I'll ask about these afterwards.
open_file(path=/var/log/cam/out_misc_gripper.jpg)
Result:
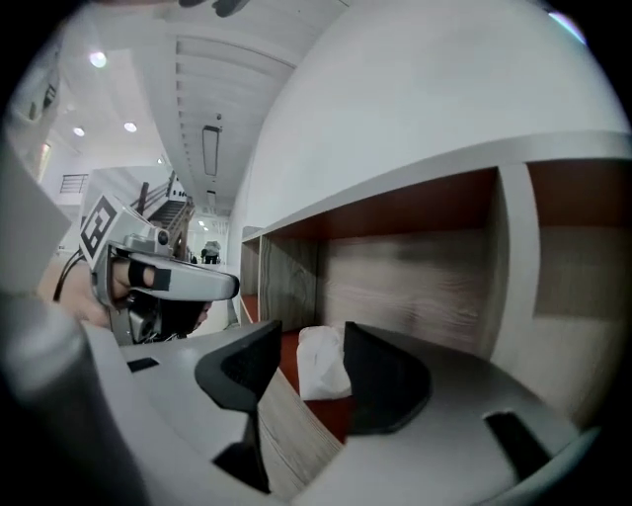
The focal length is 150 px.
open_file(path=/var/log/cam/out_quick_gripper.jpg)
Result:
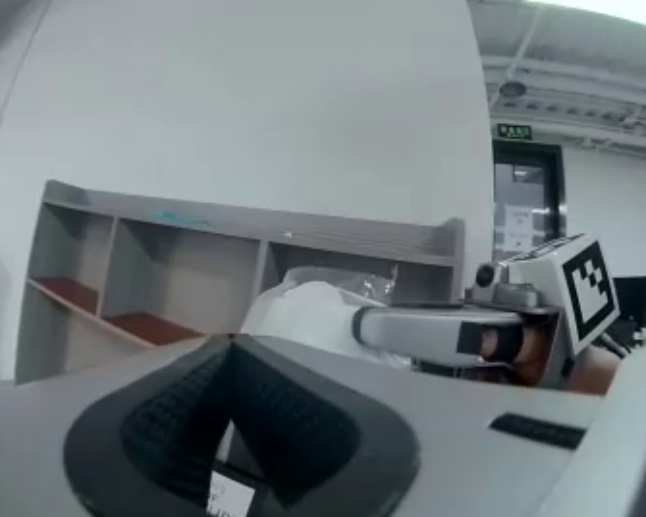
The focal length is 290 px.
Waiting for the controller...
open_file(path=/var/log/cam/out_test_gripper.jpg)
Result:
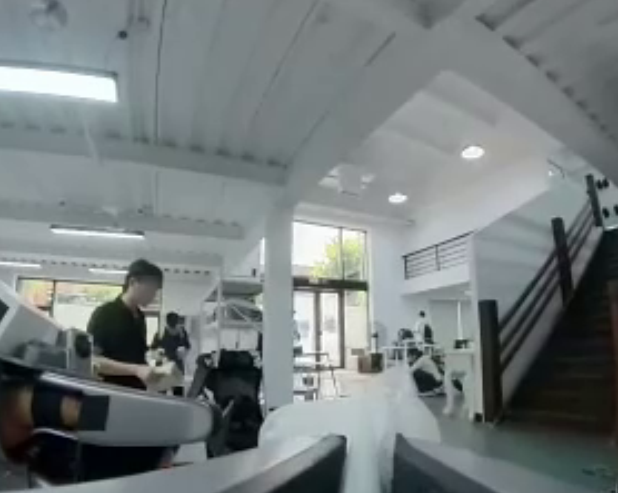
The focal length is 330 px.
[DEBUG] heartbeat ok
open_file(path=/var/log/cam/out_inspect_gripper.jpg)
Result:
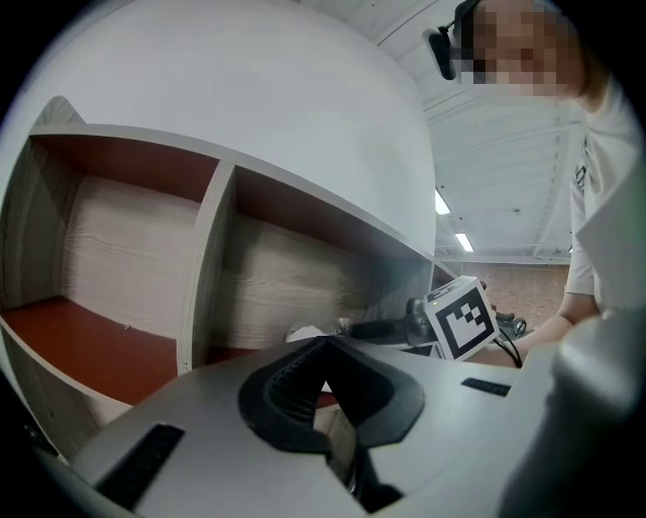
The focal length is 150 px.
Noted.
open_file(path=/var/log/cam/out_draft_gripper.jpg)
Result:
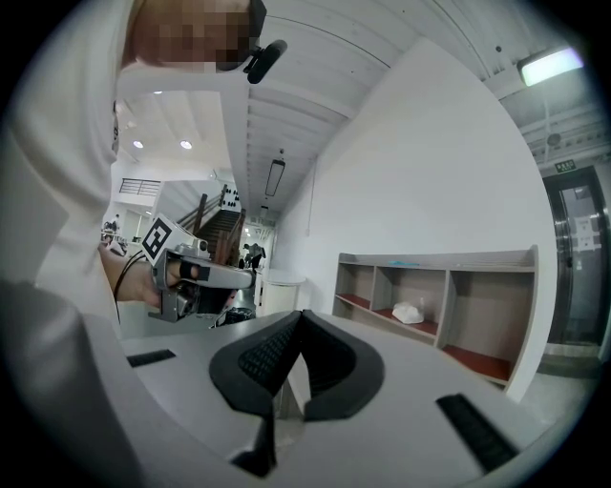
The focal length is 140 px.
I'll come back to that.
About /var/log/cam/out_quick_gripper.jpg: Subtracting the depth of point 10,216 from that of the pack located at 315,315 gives -20 inches.
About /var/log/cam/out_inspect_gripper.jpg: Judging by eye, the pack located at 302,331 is 8 inches from the camera.
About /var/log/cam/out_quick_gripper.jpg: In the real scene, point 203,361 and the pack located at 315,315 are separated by 4 inches, point to point.
